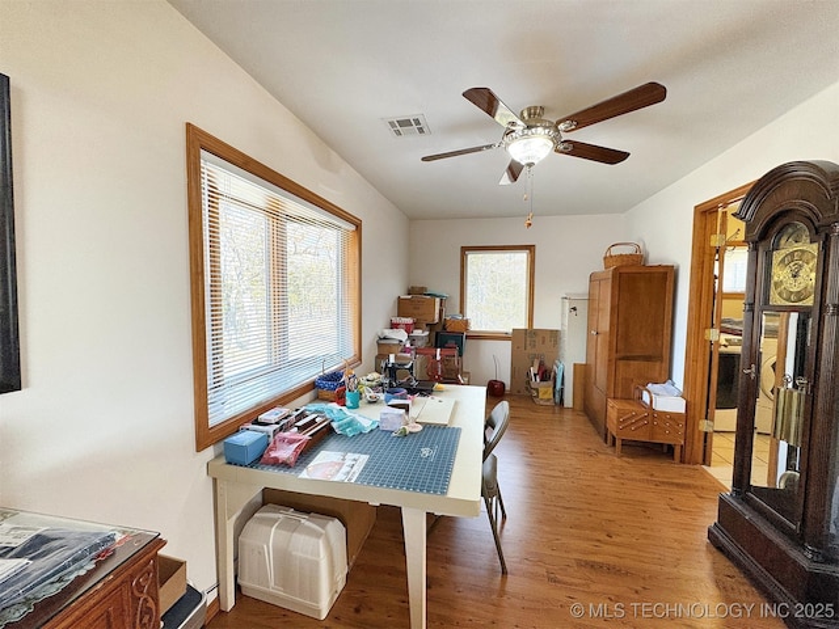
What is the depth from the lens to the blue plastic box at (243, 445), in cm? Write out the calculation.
Edge pixels: (223, 443), (269, 443)
Real span across the line of sight ≈ 19.6 cm
Span in pixels = 269 - 223 = 46 px
Focal length ≈ 340 px
Distance = focal length * real span / span in pixels = 340 * 19.6 / 46 = 144.9 cm
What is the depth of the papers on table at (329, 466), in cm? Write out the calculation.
Edge pixels: (299, 476), (368, 455)
Real span across the line of sight ≈ 30.4 cm
Span in pixels = sqrt((368 - 299)^2 + (476 - 455)^2) = 72 px
Distance = focal length * real span / span in pixels = 340 * 30.4 / 72 = 143.6 cm
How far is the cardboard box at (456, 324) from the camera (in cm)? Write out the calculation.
Edge pixels: (444, 323), (469, 324)
Real span across the line of sight ≈ 33.9 cm
Span in pixels = sqrt((469 - 444)^2 + (324 - 323)^2) = 25 px
Distance = focal length * real span / span in pixels = 340 * 33.9 / 25 = 461.0 cm
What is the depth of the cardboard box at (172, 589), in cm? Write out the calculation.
Edge pixels: (160, 554), (162, 616)
Real span across the line of sight ≈ 17.4 cm
Span in pixels = sqrt((162 - 160)^2 + (616 - 554)^2) = 62 px
Distance = focal length * real span / span in pixels = 340 * 17.4 / 62 = 95.4 cm
